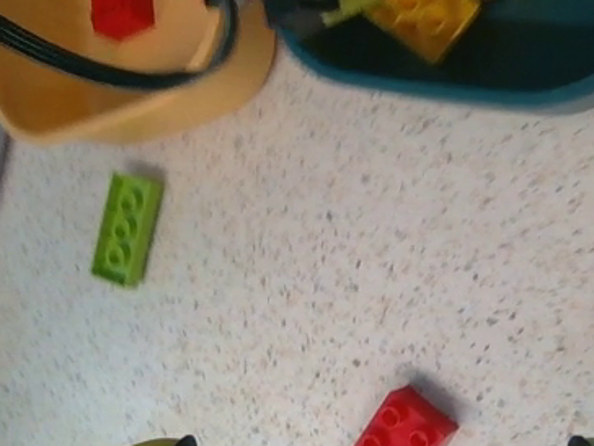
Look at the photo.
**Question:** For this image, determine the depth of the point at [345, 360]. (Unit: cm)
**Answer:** approx. 31.5cm

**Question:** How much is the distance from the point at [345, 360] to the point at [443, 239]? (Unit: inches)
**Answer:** approx. 3.1in

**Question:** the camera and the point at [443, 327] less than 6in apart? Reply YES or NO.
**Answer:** NO

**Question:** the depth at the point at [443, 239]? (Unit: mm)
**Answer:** approx. 294mm

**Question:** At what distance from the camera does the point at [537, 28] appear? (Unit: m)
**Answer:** approx. 0.275m

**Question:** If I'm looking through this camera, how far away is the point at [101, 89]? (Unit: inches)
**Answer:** approx. 16.3in

